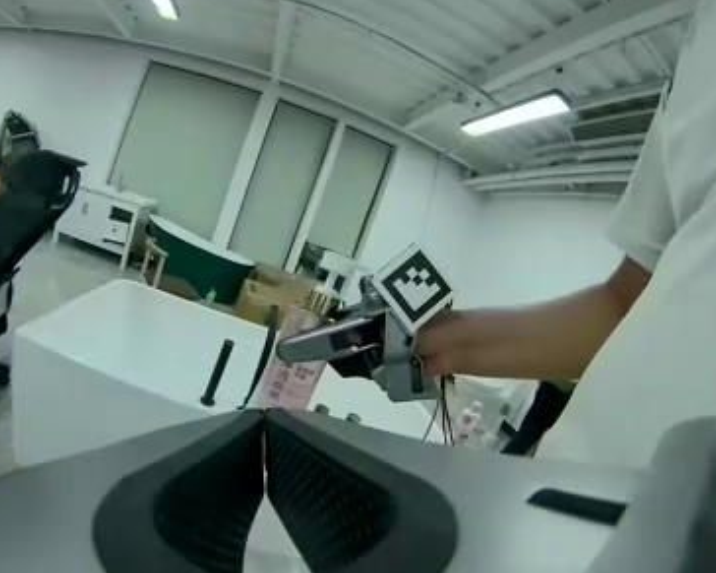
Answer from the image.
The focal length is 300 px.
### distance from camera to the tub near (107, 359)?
About 594 millimetres from the camera.

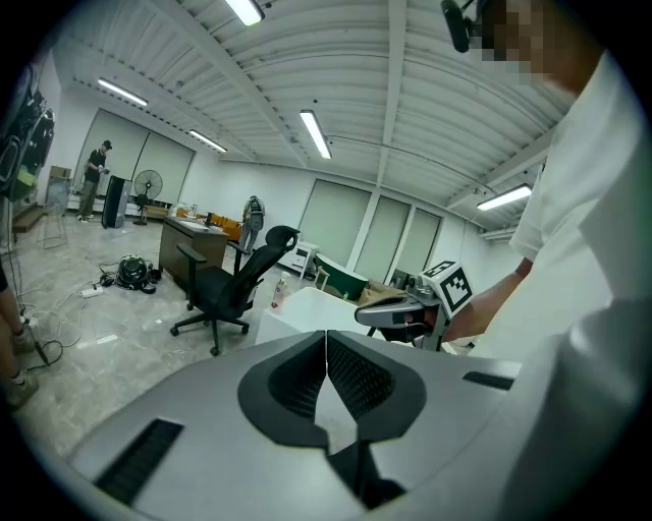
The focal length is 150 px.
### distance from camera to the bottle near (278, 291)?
About 820 millimetres from the camera.

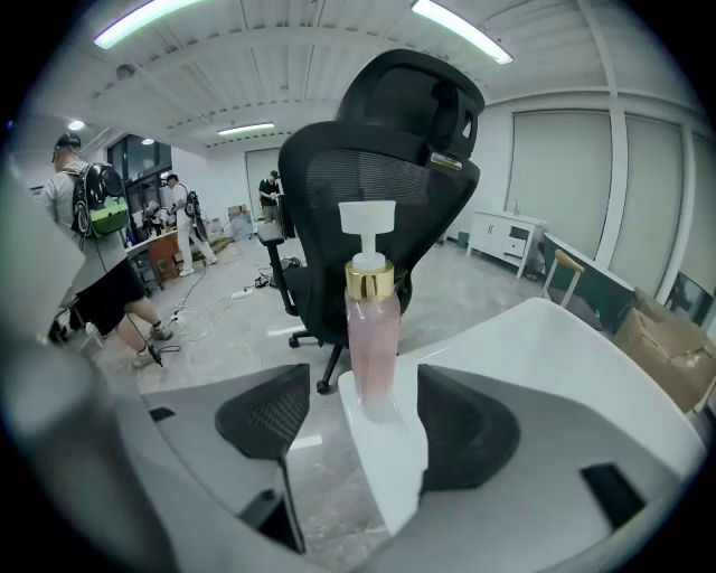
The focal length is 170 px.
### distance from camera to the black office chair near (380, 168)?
About 242 millimetres from the camera.

